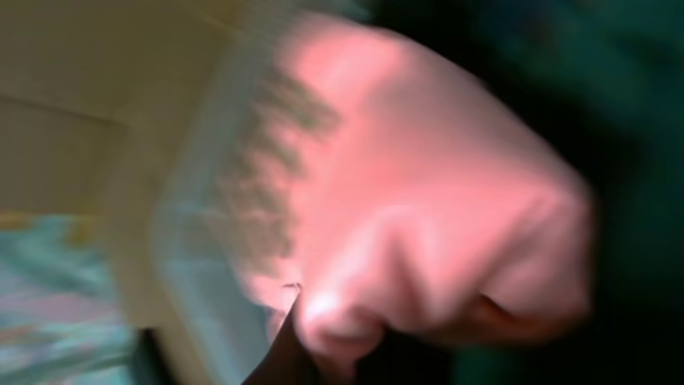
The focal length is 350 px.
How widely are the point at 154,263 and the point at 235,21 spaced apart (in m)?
0.347

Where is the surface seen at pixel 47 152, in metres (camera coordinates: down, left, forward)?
(-0.068, 0.509, 0.599)

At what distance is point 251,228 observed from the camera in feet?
1.192

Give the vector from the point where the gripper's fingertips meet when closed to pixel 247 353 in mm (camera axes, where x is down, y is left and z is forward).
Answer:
(127, 91, 249)

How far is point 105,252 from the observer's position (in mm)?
608

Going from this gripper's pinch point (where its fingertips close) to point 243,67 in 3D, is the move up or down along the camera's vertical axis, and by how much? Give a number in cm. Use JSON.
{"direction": "up", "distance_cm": 18.1}

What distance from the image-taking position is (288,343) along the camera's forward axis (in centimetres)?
6.4

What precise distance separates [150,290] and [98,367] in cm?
51.2

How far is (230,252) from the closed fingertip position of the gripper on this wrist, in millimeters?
313

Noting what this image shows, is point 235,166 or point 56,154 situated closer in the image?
point 235,166

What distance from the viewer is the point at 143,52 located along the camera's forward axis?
602 mm

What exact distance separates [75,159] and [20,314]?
377mm

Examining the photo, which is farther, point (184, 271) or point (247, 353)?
point (184, 271)

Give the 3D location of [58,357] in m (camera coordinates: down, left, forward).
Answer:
(0.379, 0.639, 0.782)

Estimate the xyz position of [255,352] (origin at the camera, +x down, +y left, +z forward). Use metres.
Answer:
(0.157, 0.081, 0.336)

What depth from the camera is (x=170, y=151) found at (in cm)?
49.8

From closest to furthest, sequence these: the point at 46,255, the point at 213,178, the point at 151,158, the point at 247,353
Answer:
the point at 247,353
the point at 213,178
the point at 151,158
the point at 46,255

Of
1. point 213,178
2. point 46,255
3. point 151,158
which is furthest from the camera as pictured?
point 46,255

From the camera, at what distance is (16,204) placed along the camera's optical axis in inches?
24.22

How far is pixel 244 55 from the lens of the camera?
1.348 feet

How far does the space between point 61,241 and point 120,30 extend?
0.445m

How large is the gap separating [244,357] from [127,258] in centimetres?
32.1

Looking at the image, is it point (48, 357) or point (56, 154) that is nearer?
point (56, 154)

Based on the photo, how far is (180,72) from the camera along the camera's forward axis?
0.507 metres

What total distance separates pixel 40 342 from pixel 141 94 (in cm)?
61.5

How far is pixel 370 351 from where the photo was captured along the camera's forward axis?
0.203ft
